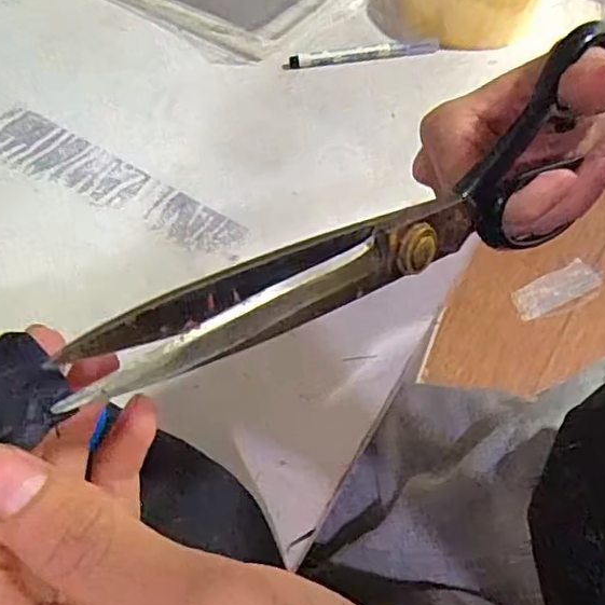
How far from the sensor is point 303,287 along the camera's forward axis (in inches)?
7.19

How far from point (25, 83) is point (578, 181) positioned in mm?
479

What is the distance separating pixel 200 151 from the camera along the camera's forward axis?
517 millimetres

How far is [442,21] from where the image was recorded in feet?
1.929

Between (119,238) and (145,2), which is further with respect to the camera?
(145,2)

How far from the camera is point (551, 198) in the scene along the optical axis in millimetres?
249

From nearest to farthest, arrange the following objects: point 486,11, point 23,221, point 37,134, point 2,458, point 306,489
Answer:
point 2,458
point 306,489
point 23,221
point 37,134
point 486,11

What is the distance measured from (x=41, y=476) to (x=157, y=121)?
0.452 m

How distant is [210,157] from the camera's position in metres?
0.514

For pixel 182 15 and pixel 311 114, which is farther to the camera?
pixel 182 15

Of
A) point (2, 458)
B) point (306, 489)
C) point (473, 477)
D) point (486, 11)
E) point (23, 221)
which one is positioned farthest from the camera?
point (486, 11)

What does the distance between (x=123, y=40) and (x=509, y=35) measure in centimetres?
36.1

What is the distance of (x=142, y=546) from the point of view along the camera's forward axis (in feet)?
0.411

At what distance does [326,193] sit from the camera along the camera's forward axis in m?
0.489

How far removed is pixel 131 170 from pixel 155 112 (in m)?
0.071

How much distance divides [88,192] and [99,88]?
0.121 meters

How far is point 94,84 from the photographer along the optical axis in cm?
55.9

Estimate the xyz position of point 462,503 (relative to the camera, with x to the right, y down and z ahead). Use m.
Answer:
(0.103, 0.129, 0.422)

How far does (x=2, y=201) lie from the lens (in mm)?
482

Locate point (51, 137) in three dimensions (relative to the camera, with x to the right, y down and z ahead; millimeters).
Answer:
(-205, -135, 525)

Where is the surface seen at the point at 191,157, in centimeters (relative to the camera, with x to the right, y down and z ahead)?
(-8.8, -11.5, 51.0)

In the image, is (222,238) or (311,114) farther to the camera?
(311,114)

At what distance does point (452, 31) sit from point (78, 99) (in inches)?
13.41
